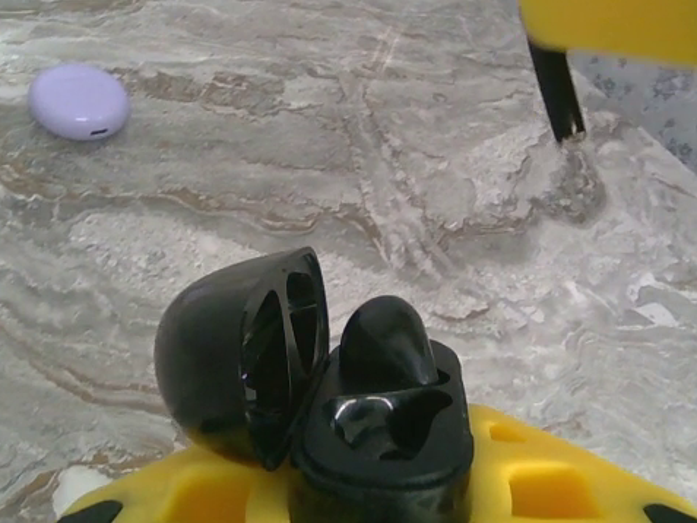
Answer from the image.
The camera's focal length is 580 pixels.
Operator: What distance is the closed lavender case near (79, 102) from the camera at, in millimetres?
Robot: 302mm.
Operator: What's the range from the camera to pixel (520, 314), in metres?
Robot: 0.347m.
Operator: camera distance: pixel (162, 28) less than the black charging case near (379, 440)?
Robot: No.
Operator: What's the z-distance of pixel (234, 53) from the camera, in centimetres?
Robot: 40.7cm.
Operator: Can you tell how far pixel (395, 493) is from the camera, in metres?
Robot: 0.056m.
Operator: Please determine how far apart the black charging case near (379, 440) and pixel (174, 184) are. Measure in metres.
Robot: 0.272m.
